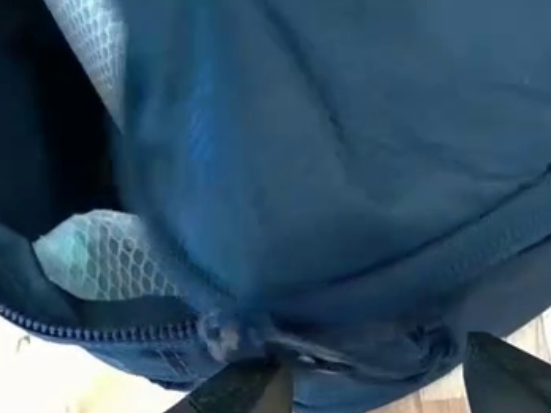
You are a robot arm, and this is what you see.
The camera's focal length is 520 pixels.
(1) In the wrist image, what vertical offset does the zipper at (176, 331) have from the end effector's pointing axis in m? Leave out the unit. Count up as positive.
Solution: 0.010
(2) How should the TCP move, along its own three axes, to reach the backpack at (542, 100) in m? Leave out the unit. Count right and up and forward as positive.
Solution: [0.051, 0.049, 0.067]
(3) Sideways distance, fingertips to the zipper at (176, 331) in m? Leave out the unit. Use signs: + is right.
Solution: -0.042
